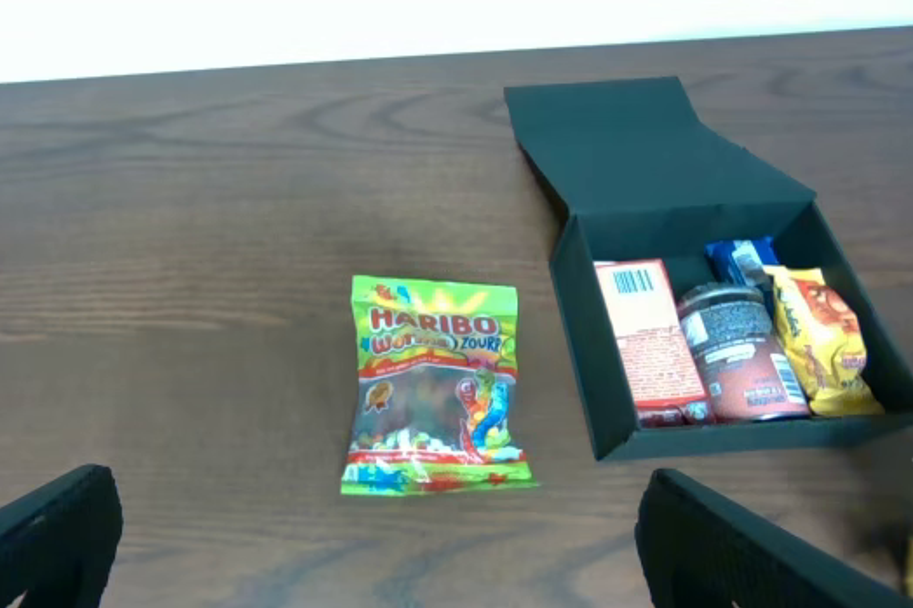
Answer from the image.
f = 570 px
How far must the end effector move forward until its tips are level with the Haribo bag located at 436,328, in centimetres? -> Roughly 33.4cm.
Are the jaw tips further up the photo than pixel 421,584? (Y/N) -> Y.
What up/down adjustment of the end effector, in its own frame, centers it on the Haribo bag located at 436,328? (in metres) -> Down by 0.154m.
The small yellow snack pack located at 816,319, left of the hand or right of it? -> Right.
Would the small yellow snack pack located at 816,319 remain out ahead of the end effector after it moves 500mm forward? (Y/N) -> N.
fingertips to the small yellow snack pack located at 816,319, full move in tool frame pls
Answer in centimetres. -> Right by 31.6cm, down by 11.8cm, forward by 28.3cm.
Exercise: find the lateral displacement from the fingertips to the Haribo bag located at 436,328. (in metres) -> Right by 0.051m.
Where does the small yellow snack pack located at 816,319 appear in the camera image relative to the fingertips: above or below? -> Above.
